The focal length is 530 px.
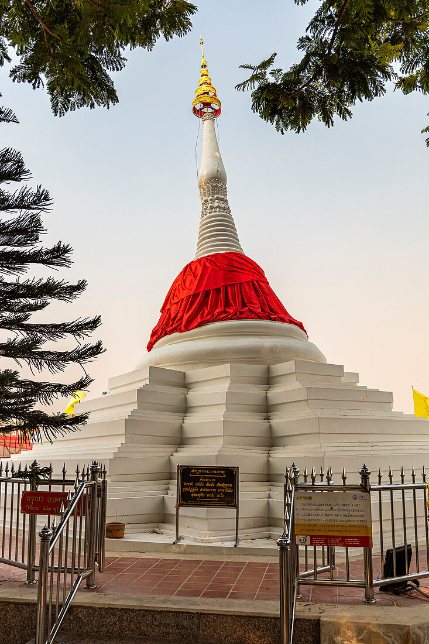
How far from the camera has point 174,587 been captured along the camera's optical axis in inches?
237

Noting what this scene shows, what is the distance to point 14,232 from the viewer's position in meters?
5.35

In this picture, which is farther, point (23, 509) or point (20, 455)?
point (20, 455)

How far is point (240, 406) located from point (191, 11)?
27.6ft

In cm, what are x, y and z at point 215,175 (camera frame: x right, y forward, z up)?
(2, 1730, 482)

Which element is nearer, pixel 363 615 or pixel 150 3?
pixel 150 3

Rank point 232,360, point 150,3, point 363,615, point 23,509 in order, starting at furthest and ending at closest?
point 232,360 > point 23,509 > point 363,615 > point 150,3

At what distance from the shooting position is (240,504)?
8.88 m

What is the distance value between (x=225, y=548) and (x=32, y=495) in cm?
325

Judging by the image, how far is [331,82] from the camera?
4711mm

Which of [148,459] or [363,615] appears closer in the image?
[363,615]

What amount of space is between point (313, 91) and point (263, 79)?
0.49 m

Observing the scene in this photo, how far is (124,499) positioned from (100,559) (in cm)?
279

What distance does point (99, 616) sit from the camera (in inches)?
209

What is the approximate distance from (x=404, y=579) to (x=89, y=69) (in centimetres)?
580

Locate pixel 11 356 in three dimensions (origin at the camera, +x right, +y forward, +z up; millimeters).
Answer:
(-2016, 5227, -340)

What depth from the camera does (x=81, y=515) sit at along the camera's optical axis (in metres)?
5.40

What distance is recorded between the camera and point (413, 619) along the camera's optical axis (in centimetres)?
480

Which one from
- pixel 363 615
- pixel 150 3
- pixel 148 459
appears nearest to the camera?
pixel 150 3

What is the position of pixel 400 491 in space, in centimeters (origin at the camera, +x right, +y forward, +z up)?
(328, 927, -298)

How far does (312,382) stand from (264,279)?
4892mm

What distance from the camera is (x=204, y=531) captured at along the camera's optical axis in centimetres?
840

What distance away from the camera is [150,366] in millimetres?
12539
